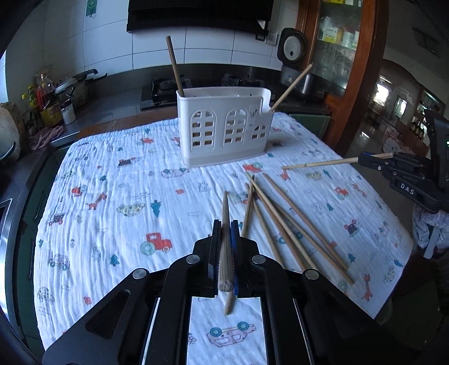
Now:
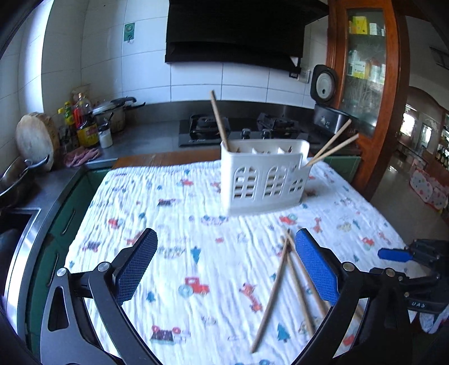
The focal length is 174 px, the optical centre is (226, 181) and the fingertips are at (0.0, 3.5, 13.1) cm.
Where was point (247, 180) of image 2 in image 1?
[204, 126]
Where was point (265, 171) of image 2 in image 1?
[222, 115]
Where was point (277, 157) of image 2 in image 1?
[234, 100]
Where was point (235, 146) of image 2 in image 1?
[191, 94]
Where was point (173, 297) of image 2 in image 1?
[136, 257]
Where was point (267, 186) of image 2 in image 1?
[227, 132]
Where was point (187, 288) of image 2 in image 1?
[149, 245]
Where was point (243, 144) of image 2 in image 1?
[199, 92]
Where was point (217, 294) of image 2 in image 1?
[180, 248]
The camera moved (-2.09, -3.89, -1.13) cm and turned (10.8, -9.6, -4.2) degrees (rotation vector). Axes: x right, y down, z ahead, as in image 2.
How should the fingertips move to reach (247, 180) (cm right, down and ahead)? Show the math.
Match in image 1: (204, 126)
Lens distortion: too large to triangulate
Depth ~ 31.4 cm
Right of the camera = (x - centre x) * depth / focal length = (247 - 226) * 31.4 / 174 = 3.8 cm
Down from the camera = (y - centre y) * depth / focal length = (180 - 181) * 31.4 / 174 = -0.2 cm
From the fingertips = (right, down, depth) - fingertips = (3.8, -0.2, 31.4) - (0.0, 3.5, 13.1) = (3.8, -3.7, 18.3) cm
Would closing now pinch that exact spot? no
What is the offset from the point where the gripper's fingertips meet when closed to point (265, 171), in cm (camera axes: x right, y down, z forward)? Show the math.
Match in image 1: (222, 115)
Lens distortion: too large to triangulate
Depth ~ 30.6 cm
Right of the camera = (x - centre x) * depth / focal length = (265 - 226) * 30.6 / 174 = 6.9 cm
Down from the camera = (y - centre y) * depth / focal length = (171 - 181) * 30.6 / 174 = -1.8 cm
From the fingertips = (right, down, depth) - fingertips = (6.9, -1.8, 30.6) - (0.0, 3.5, 13.1) = (6.9, -5.3, 17.5) cm
Would closing now pinch that exact spot? no
